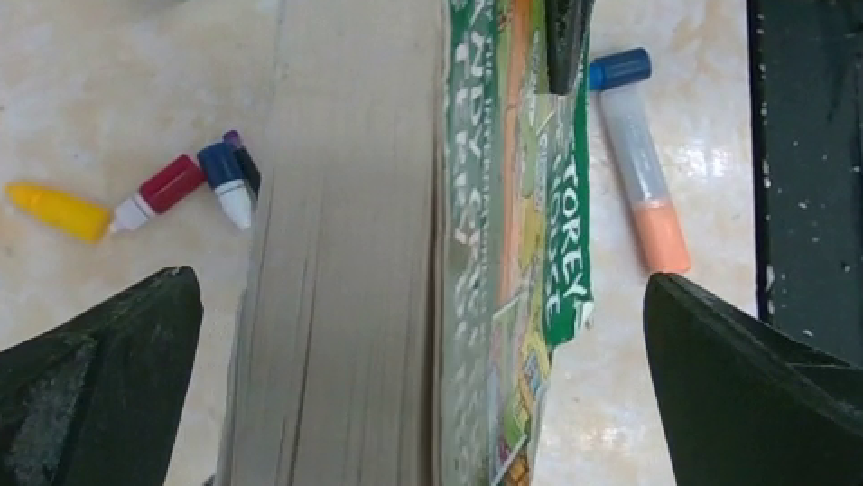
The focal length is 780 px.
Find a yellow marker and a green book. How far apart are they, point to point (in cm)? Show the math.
Yellow marker: pixel (55, 206), depth ≈ 43.5 cm
Green book: pixel (416, 297), depth ≈ 11.0 cm
Difference across the image ≈ 20.2 cm
Depth difference = 43.5 − 11.0 = 32.5 cm
Total distance = √(difference across the image² + depth difference²) = √(20.2² + 32.5²) = 38.3 cm
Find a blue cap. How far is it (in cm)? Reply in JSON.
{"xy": [623, 67], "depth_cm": 47.4}
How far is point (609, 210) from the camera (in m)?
0.471
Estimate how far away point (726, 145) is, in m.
0.486
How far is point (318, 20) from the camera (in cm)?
11.8
